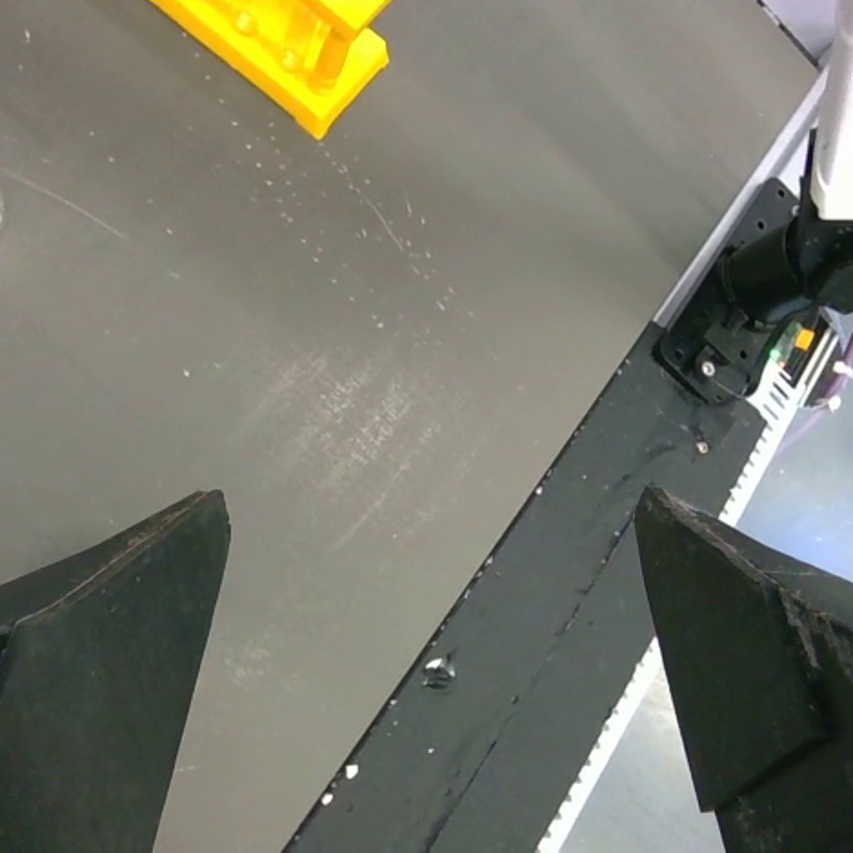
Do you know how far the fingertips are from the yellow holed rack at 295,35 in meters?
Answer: About 0.328 m.
